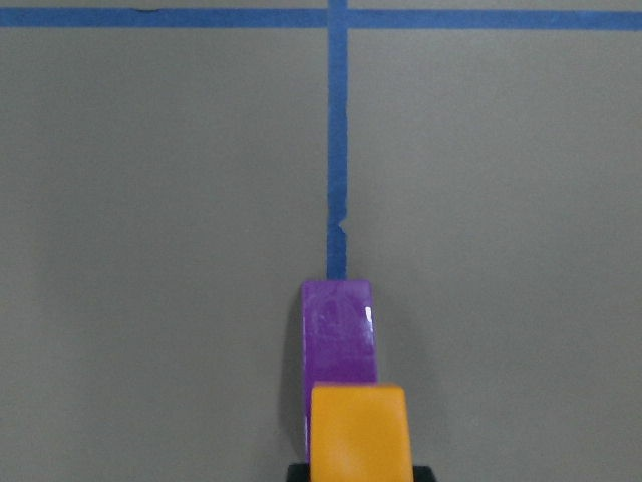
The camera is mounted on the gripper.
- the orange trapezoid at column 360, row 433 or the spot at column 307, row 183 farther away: the spot at column 307, row 183
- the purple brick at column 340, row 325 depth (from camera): 20 cm
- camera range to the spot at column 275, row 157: 23 cm
